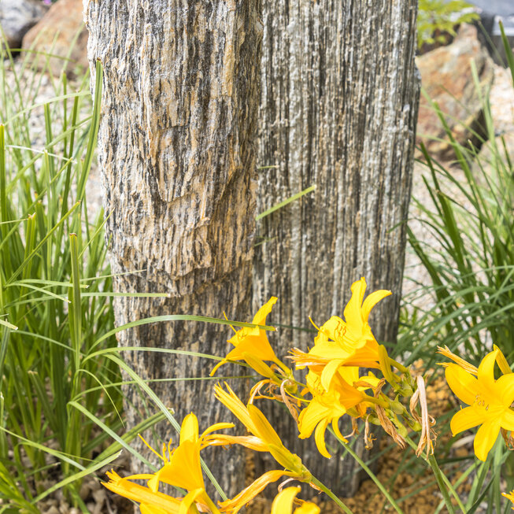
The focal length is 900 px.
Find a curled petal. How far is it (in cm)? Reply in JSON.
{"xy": [462, 383], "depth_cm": 76.6}
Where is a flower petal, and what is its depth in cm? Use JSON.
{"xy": [356, 304], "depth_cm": 81.1}
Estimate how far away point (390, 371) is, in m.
0.776
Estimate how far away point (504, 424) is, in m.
0.757
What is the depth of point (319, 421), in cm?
80.0
